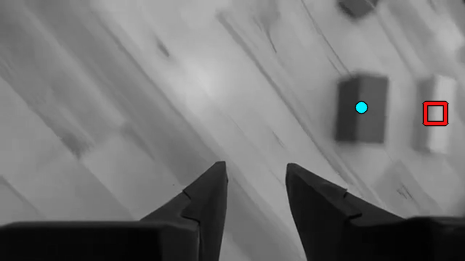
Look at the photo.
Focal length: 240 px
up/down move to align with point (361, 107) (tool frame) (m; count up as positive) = 0.006
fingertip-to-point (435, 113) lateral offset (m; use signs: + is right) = 0.184
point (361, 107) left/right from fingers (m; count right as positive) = 0.091
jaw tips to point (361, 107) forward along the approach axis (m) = 0.093
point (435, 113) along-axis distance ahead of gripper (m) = 0.127
